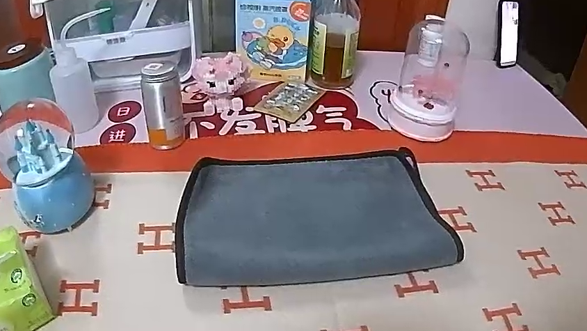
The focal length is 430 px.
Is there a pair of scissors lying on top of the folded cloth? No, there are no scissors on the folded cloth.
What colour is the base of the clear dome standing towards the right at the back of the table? Pale pink
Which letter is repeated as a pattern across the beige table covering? The letter H is repeated across the beige covering.
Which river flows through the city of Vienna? The Danube
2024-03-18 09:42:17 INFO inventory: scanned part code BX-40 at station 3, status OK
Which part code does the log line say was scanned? The log line says part code BX-40 was scanned.
Estimate the actual length of the grey towel at (312, 219). Roughly 29.8 centimeters
Which of the bottle at (336, 35) or the grey towel at (312, 219) is the shorter distance from the camera? The grey towel
